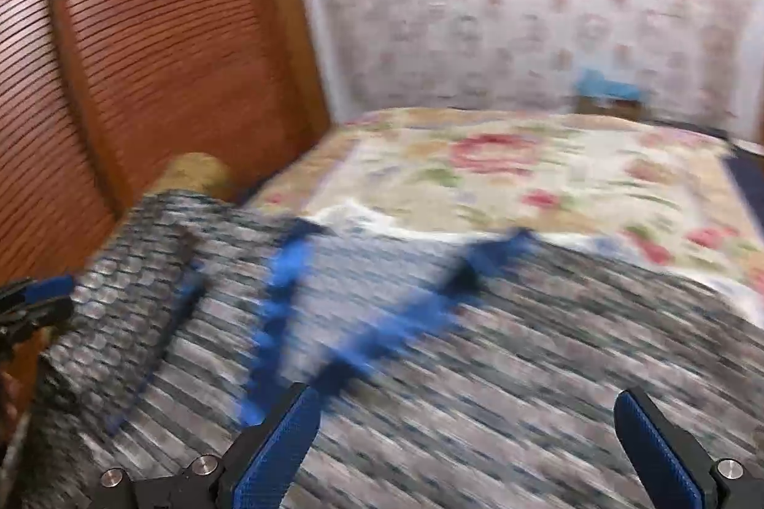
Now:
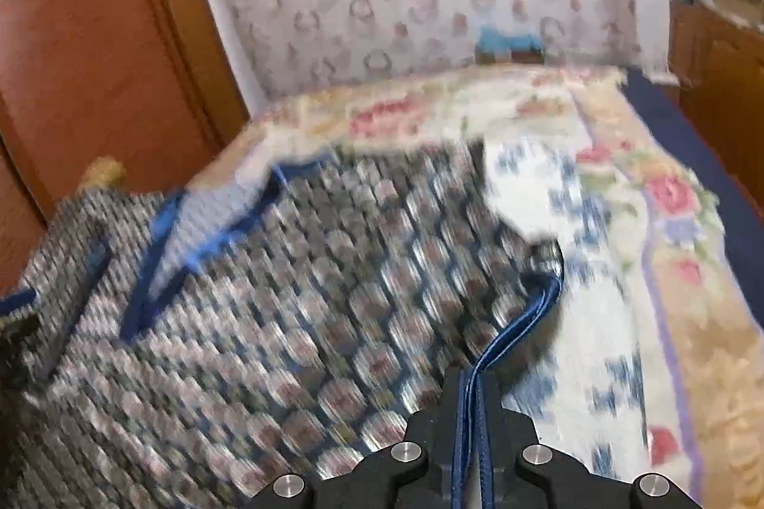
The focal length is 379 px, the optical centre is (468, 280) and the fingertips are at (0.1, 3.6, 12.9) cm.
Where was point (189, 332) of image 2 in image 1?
[376, 466]
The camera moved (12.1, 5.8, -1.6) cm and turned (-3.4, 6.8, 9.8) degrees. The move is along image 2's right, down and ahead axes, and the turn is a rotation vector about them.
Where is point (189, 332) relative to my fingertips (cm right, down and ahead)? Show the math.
In image 1: (376, 466)
Lens distortion: too large to triangulate
Depth: about 18.3 cm
Right of the camera: about -17.0 cm
Down from the camera: about 3.2 cm
Offset = (right, down, depth) - fingertips = (-17.0, 3.2, 18.3) - (0.1, 3.6, 12.9) = (-17.1, -0.4, 5.4) cm
Between the fingers? no
